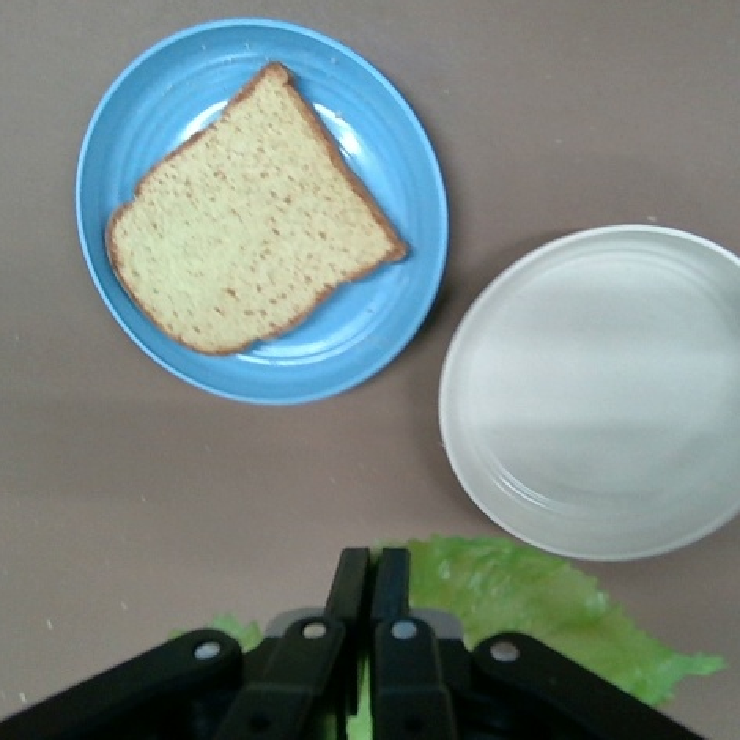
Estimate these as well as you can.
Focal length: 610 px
For the blue plate at x=173, y=90 versus the toast slice at x=251, y=221, the bigger one in real life is the blue plate.
Vertical direction in the photo, the blue plate at x=173, y=90 to the toast slice at x=251, y=221: down.
to get centred horizontally in the frame, the blue plate at x=173, y=90 needs to go right.
